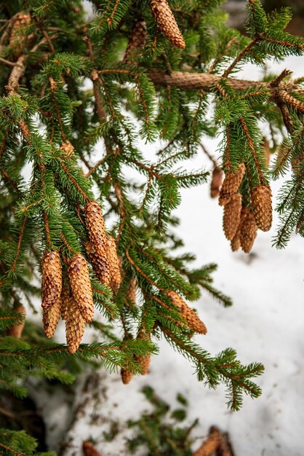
length (the elongated brown cone at 81,285) ... 4.5 inches.
the elongated brown cone at 81,285 breadth ... 1.3 inches.
